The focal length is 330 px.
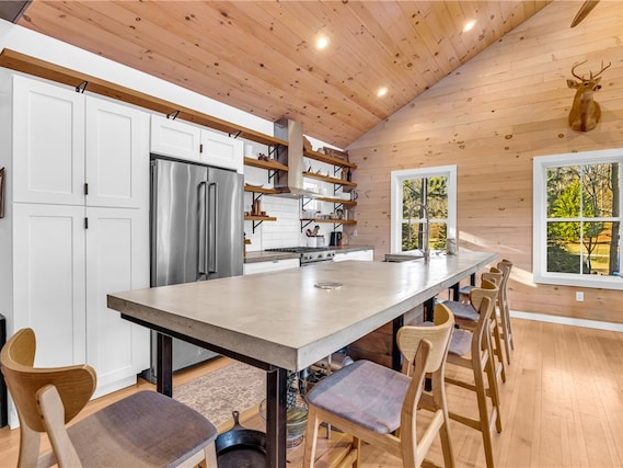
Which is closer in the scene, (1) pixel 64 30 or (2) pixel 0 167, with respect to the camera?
(2) pixel 0 167

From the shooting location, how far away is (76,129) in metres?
2.11

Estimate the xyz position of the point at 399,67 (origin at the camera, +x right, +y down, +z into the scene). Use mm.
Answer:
(1148, -2181, 4323)

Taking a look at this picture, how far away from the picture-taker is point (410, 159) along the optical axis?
5.26 meters

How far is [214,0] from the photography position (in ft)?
8.50

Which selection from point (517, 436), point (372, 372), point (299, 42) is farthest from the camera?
point (299, 42)

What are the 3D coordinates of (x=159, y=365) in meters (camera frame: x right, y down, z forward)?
(-0.62, 0.54, 1.33)

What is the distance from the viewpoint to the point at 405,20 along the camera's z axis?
3603 millimetres

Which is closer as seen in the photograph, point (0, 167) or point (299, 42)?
point (0, 167)

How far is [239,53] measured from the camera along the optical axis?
3.17 meters

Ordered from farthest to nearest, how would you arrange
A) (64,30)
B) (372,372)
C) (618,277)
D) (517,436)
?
1. (618,277)
2. (64,30)
3. (517,436)
4. (372,372)

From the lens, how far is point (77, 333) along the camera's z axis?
214 cm

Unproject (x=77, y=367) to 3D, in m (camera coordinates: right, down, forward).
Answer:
(-0.46, 0.26, 0.63)

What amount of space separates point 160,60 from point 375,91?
2.86 m

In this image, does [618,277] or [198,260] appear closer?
[198,260]

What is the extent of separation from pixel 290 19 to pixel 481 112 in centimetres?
310

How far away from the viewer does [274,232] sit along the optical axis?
456 cm

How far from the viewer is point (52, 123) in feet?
6.62

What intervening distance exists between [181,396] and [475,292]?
2082mm

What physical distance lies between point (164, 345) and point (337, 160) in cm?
452

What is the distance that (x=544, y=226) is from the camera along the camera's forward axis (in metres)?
4.35

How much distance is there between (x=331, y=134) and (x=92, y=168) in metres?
3.79

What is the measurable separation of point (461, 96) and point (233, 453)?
519cm
